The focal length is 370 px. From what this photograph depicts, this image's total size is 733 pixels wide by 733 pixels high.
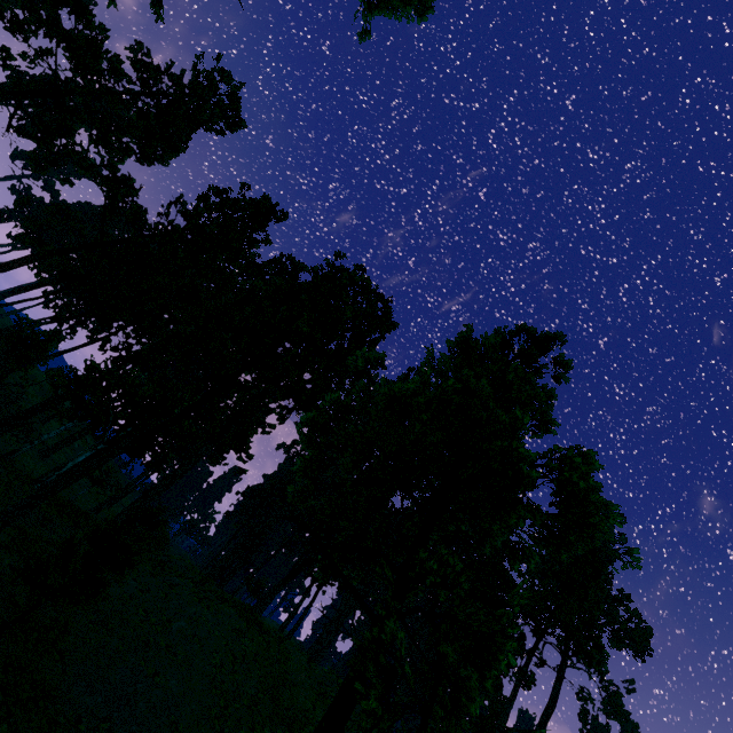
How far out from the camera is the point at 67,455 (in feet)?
186

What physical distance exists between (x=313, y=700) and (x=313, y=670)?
321 cm

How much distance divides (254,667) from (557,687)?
5961cm

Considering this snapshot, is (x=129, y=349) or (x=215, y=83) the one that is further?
(x=129, y=349)

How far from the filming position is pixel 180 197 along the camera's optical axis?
28484 mm

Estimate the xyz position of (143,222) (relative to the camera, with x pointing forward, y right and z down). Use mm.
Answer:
(30375, -18462, -11913)

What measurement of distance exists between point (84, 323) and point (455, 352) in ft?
217

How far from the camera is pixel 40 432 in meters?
47.4

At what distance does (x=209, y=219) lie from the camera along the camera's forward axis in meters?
30.2

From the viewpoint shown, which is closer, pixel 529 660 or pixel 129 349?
pixel 529 660

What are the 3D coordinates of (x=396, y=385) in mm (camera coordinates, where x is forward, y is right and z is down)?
(7914, 655, 408)

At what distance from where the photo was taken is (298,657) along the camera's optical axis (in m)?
28.0

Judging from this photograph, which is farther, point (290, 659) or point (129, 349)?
point (129, 349)

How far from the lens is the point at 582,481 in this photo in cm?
812

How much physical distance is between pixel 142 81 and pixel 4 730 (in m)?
43.8

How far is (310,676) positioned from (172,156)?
45.3 metres

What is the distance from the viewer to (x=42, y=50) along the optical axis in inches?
1109

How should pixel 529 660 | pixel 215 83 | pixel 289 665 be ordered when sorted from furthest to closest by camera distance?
pixel 529 660, pixel 215 83, pixel 289 665

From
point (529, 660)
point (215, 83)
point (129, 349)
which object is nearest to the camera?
point (215, 83)

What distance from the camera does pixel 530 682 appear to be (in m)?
39.2

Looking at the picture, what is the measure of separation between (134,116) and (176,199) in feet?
29.6

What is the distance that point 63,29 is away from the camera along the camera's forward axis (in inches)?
988

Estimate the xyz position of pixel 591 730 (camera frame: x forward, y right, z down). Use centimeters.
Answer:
(7575, 4652, 7516)
